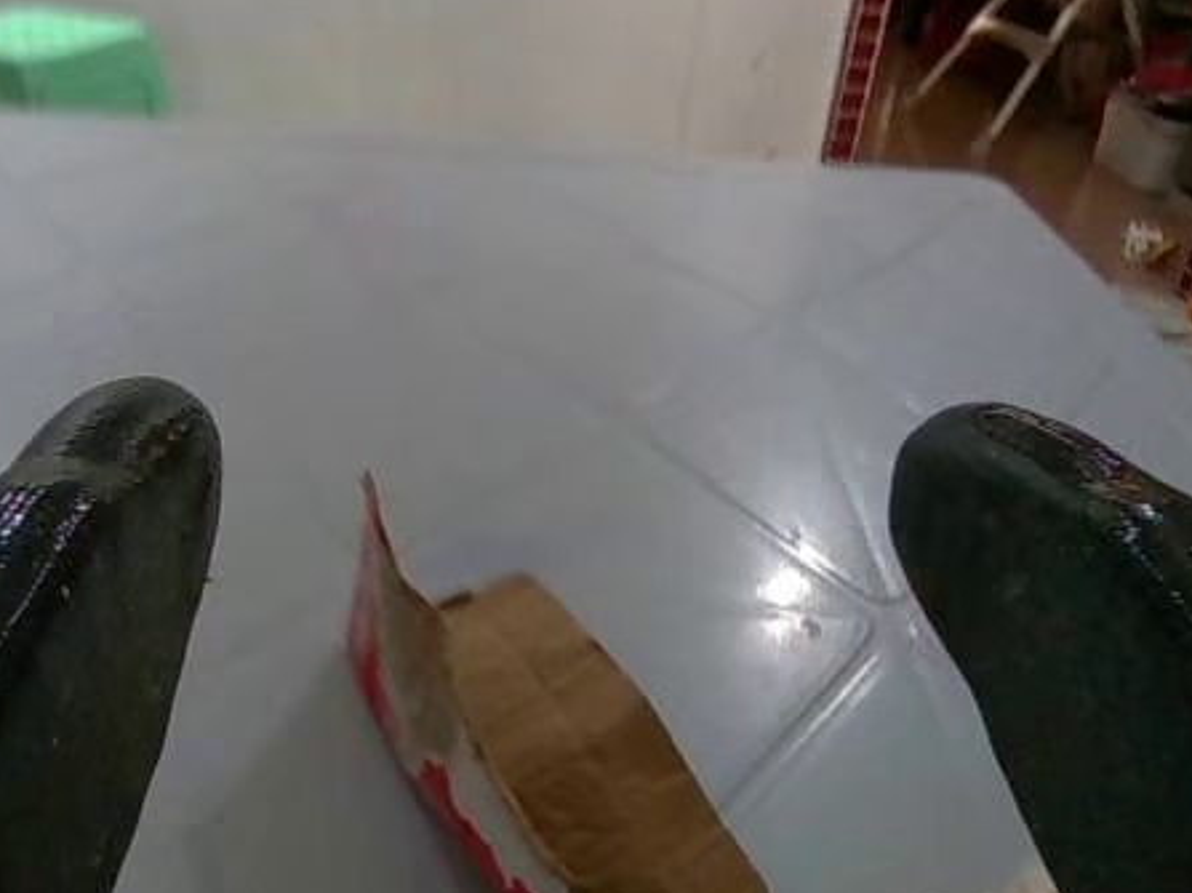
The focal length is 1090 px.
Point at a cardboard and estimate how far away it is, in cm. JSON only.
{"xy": [518, 726], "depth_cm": 22.6}
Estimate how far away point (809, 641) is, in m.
0.29
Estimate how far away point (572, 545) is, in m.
0.32
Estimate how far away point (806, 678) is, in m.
0.27
